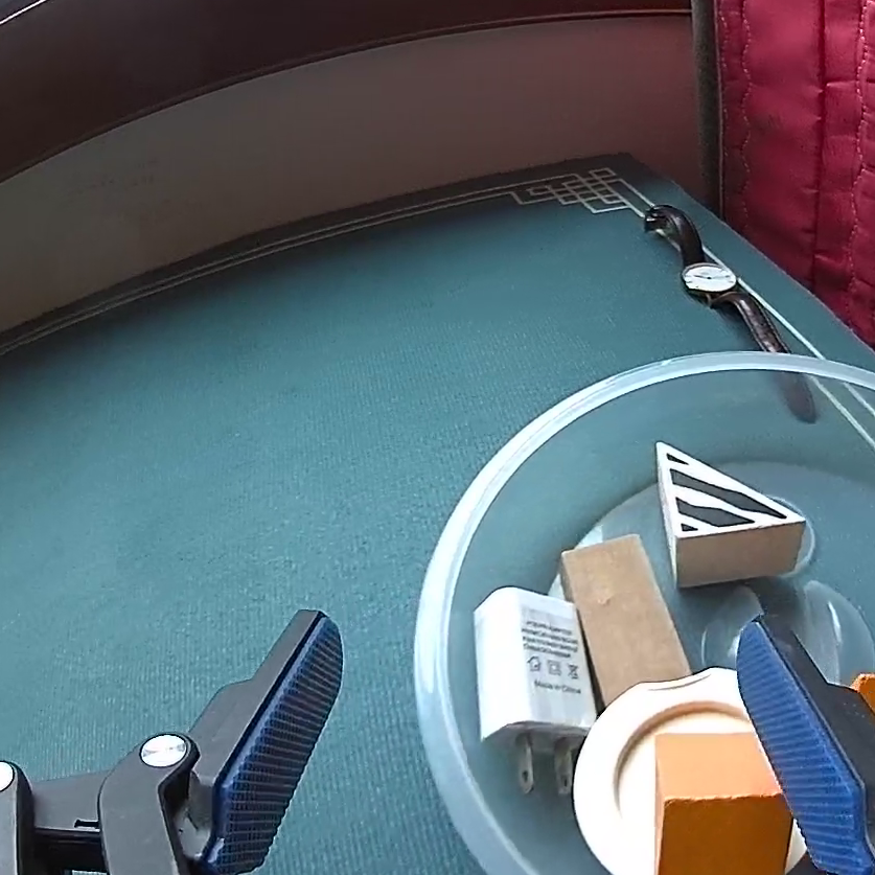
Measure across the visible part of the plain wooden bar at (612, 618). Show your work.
Actual size: about 2.7 cm
Edges: (582, 629), (664, 601)
Size in the image = sqrt((664 - 582)^2 + (629 - 601)^2) = 87 px
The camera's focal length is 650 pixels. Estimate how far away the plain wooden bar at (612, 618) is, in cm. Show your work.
Distance = focal length * actual size / size in the image = 650 * 2.7 / 87 = 20.2 cm
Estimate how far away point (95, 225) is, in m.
0.373
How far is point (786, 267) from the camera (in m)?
0.379
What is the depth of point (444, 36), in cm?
38.2
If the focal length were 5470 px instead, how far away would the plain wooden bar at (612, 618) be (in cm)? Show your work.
Distance = focal length * actual size / size in the image = 5470 * 2.7 / 87 = 169.8 cm
